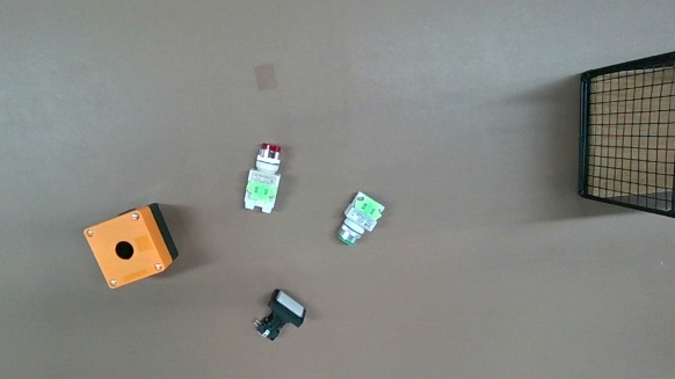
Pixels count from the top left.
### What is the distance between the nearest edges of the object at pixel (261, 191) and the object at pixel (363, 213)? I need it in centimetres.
8.6

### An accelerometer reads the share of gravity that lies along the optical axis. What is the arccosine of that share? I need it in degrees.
8

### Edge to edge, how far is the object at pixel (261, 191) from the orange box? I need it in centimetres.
9.9

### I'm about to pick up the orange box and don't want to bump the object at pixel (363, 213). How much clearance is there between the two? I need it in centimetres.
20.1

